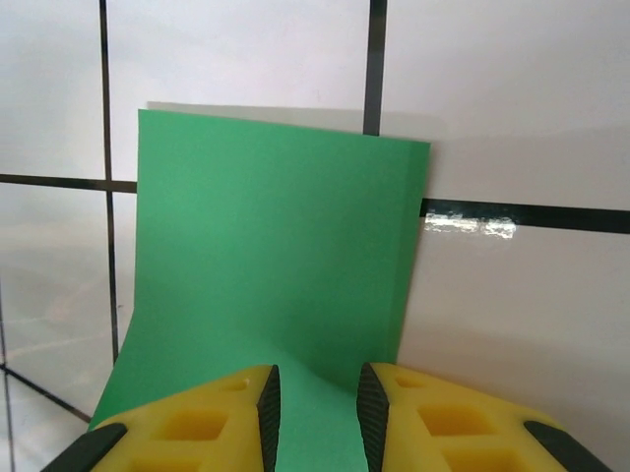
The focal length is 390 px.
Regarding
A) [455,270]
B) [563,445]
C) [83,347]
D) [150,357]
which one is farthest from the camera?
[83,347]

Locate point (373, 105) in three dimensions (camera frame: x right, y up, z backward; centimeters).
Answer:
(1.3, 3.0, -8.5)

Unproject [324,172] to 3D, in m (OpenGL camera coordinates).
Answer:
(0.002, 0.016, -0.091)

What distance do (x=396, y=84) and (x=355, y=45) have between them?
0.044 ft

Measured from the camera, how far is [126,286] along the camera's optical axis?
0.14 m

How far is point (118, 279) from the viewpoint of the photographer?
14.2 centimetres

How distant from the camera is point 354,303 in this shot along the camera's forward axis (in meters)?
0.09

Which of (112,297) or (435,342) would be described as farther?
(112,297)

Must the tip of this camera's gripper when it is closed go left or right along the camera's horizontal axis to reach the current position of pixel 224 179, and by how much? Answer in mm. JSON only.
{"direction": "left", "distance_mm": 27}

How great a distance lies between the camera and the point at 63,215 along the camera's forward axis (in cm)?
15.7

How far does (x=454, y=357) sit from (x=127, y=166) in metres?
0.12

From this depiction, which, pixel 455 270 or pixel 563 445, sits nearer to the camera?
pixel 563 445

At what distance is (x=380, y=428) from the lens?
7.5cm

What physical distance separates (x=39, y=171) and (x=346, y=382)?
0.15m

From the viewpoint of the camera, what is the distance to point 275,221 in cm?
10.0

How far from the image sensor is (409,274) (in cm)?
8.5

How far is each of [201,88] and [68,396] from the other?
15.0cm

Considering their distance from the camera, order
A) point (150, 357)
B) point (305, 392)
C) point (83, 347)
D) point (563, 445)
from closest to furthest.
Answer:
1. point (563, 445)
2. point (305, 392)
3. point (150, 357)
4. point (83, 347)

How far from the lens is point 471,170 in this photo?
0.08 meters

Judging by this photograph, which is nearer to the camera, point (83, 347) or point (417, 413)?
point (417, 413)

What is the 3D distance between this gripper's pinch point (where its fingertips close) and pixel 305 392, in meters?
0.01

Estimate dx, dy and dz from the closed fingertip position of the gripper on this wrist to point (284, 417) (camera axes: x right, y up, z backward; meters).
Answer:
(-0.010, -0.015, -0.015)

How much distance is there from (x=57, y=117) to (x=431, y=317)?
15.7cm

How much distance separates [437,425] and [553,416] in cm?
2.4

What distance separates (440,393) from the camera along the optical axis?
72 millimetres

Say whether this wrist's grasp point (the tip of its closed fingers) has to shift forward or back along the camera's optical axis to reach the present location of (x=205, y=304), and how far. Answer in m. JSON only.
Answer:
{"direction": "forward", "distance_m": 0.025}

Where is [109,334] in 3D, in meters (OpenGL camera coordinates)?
(-0.079, -0.036, -0.149)
